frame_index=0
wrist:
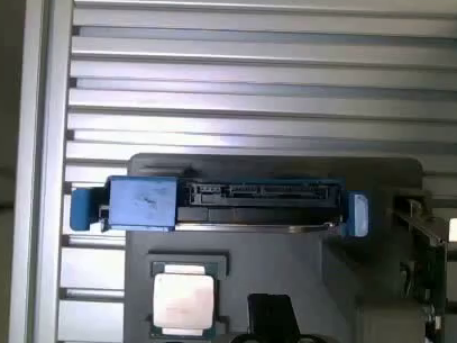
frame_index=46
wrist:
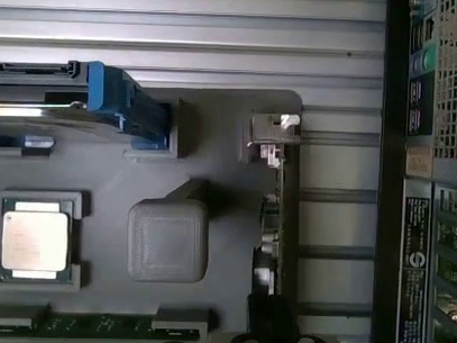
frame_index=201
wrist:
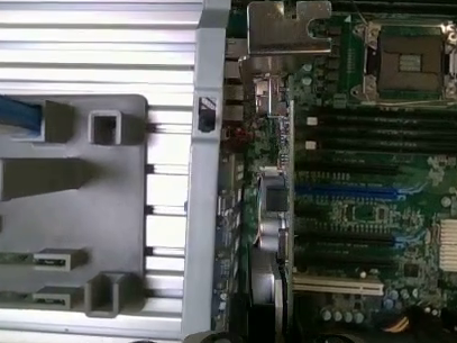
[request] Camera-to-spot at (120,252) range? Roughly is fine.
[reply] Maybe 0.42 m.
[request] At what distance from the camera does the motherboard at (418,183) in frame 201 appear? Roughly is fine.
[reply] Around 0.38 m.
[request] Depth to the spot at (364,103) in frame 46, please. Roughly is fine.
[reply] 0.30 m.
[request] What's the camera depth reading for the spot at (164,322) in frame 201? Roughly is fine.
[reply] Somewhere near 0.42 m.
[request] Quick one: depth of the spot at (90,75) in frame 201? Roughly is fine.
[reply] Estimated at 0.43 m.
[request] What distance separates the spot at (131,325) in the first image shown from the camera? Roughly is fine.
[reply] It's about 0.33 m away.
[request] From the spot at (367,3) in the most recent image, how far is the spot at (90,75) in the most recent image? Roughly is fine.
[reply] Looks like 0.27 m.
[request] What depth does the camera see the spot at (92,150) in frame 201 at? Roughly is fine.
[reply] Maybe 0.42 m.
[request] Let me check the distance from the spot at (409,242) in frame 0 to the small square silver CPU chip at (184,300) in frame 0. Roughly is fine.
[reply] My estimate is 0.16 m.
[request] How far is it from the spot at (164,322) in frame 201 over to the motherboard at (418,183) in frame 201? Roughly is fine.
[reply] My estimate is 0.26 m.
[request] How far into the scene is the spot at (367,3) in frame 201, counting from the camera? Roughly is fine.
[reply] Looks like 0.38 m.
